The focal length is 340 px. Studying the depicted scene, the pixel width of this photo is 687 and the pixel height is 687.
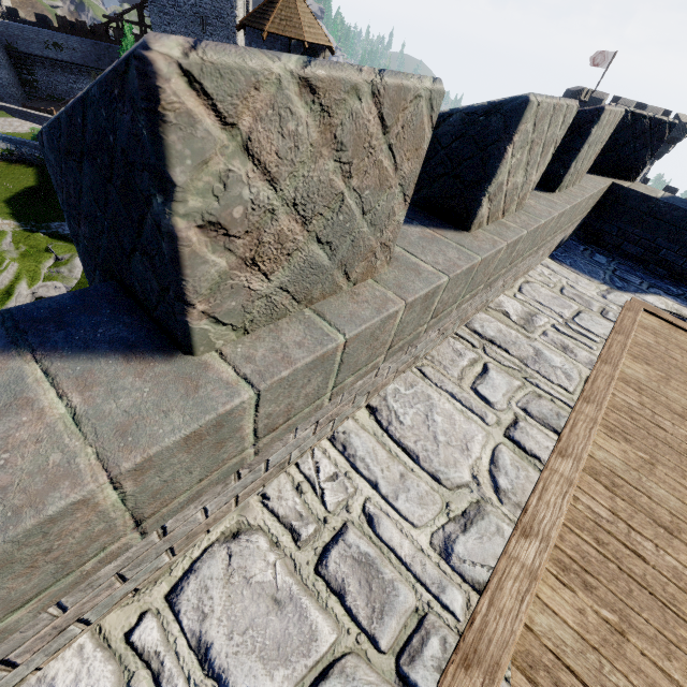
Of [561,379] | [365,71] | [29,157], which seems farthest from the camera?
[29,157]

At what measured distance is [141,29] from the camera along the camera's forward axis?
42281 mm

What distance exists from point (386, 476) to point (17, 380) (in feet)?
6.39

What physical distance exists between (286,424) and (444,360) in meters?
1.99

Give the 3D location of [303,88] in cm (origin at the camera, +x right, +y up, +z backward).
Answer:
(-12, 77, -104)

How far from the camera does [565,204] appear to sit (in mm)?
4246

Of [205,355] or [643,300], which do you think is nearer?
[205,355]

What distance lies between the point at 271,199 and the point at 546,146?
3.10m

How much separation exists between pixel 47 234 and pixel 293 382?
106ft

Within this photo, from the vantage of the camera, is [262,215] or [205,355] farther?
[205,355]

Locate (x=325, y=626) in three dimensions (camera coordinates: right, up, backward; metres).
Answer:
(-0.09, -1.37, -1.67)

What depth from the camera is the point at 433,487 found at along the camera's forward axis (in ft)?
7.54

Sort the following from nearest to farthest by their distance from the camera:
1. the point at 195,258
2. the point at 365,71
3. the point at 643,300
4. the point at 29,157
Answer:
the point at 195,258 < the point at 365,71 < the point at 643,300 < the point at 29,157

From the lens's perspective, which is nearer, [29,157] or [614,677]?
[614,677]

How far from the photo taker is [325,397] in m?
1.93

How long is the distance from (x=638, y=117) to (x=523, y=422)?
6.12 m

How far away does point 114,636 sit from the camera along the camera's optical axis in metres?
1.50

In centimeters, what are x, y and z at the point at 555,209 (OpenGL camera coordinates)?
(247, 155, -399)

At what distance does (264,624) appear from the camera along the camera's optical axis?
1627 mm

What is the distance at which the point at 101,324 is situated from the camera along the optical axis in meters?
1.42

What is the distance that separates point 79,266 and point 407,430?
28.2 metres

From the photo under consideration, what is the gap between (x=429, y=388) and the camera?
2959 millimetres

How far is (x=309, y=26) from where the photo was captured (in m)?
21.8
